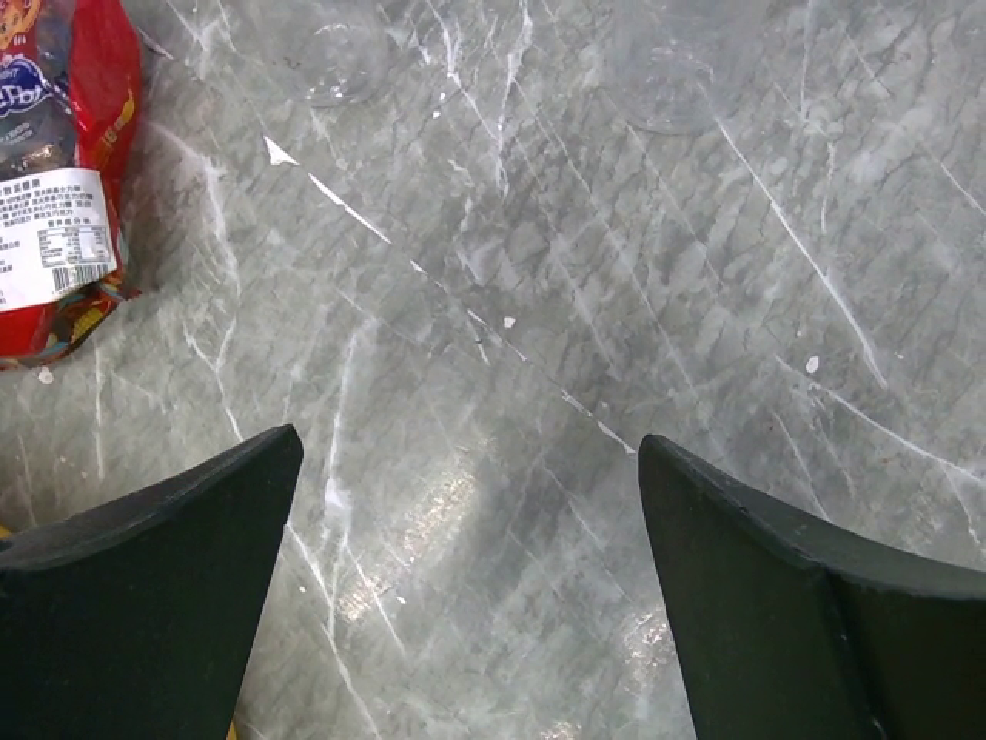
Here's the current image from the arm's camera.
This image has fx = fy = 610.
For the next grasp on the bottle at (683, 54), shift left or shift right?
right
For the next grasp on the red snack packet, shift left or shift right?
left
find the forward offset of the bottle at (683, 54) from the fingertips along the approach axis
24.2 cm
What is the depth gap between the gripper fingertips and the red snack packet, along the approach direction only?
21.6 cm
